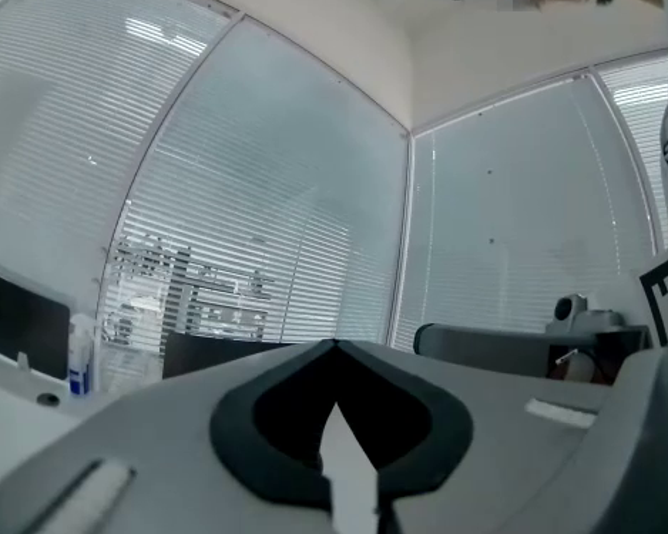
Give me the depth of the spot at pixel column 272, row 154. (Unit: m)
0.721 m.

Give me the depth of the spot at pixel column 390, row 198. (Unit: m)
1.122 m.

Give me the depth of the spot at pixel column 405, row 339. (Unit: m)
1.087 m.

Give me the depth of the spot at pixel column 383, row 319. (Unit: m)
1.126 m.

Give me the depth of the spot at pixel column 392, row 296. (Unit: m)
1.158 m.

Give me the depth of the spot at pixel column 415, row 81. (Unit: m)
1.253 m.

